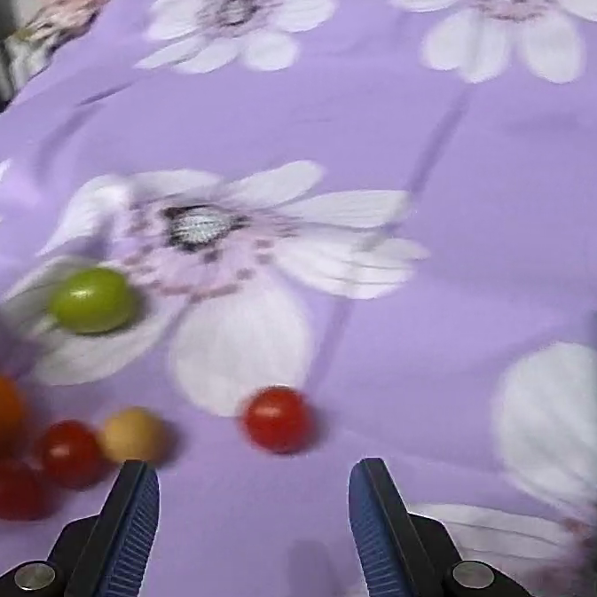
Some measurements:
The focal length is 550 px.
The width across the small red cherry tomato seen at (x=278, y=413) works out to 3 centimeters.
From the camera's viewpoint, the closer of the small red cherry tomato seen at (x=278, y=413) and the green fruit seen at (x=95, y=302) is the small red cherry tomato.
